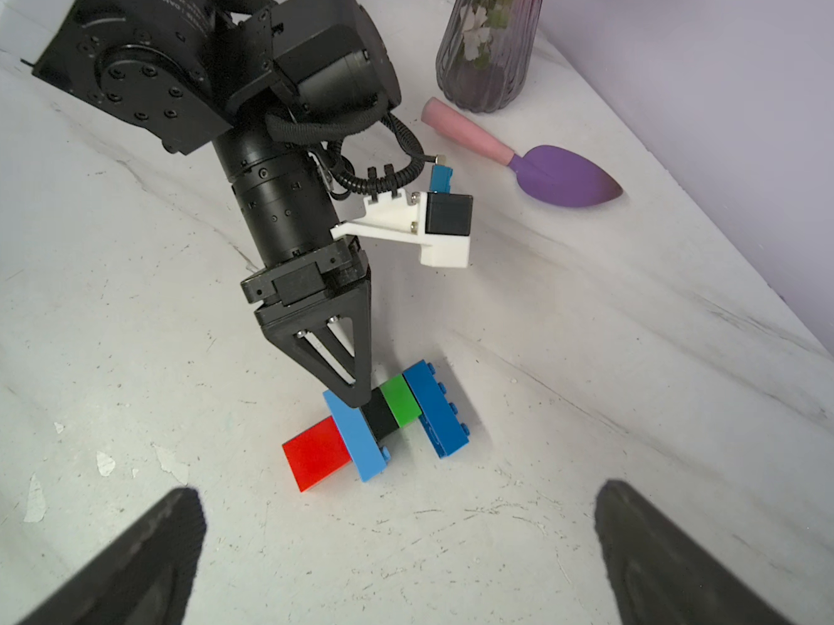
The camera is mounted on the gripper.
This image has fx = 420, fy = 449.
The purple trowel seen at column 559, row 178 - right of the hand or not? (yes/no)
Answer: Yes
How far must you still advance to be level with the purple trowel, in centimetres? Roughly is fine. Number only.
Answer: 37
